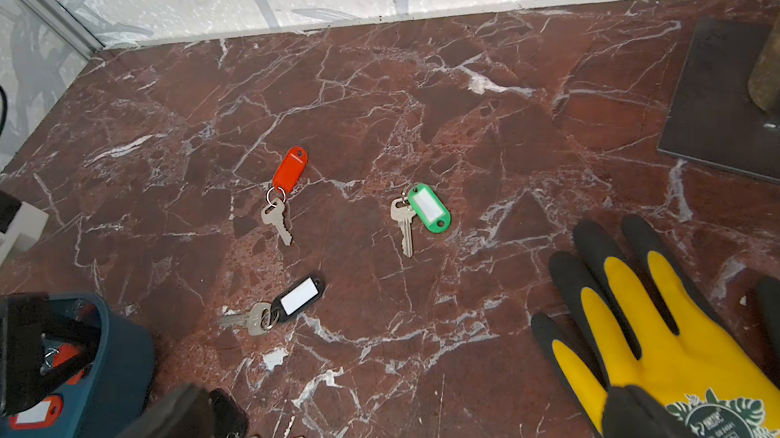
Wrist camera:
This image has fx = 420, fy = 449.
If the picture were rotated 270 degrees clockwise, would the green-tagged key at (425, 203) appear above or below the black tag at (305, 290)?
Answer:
above
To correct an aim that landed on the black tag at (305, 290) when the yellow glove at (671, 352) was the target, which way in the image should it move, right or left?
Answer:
right
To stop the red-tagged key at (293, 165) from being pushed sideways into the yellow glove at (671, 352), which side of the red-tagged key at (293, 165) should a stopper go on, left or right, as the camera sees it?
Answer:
right
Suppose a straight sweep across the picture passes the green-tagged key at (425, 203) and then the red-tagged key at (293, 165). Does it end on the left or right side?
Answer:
left
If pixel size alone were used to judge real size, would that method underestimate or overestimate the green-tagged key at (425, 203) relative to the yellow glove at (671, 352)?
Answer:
underestimate
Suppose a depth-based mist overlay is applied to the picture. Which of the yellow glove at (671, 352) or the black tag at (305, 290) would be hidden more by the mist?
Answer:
the black tag
